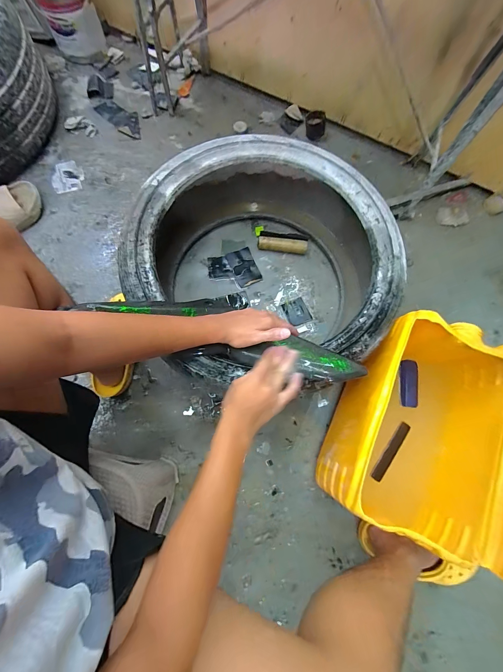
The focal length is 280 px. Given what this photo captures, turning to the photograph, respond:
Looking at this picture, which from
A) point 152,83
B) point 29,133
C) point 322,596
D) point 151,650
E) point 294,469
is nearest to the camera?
point 151,650

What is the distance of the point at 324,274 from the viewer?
79.7 cm

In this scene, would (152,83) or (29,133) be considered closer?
(29,133)

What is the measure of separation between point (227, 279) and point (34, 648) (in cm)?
70.8

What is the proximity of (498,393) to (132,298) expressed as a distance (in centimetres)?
74.1

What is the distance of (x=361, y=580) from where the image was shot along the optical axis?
17.51 inches

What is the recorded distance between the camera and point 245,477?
0.650 m

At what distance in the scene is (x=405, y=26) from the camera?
28.51 inches

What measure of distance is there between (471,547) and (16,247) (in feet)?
2.548

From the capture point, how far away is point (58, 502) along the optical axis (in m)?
0.273

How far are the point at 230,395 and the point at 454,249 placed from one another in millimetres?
874

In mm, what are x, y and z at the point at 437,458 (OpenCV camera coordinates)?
(386, 253, 575)

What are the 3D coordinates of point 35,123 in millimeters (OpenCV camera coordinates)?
(-589, -579, 756)

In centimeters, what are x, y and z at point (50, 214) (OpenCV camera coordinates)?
(-56.0, -33.9, 77.3)

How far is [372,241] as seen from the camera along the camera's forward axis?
596 mm

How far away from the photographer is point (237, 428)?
39.3cm

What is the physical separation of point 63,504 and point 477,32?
1.236 m

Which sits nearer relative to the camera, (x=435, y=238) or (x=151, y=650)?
(x=151, y=650)

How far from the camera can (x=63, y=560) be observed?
9.45 inches

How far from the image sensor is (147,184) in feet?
1.898

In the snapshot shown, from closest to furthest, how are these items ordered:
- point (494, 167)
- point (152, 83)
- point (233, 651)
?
point (233, 651) < point (494, 167) < point (152, 83)

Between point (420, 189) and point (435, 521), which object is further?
point (420, 189)

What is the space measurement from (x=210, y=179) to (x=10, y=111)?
1.656 ft
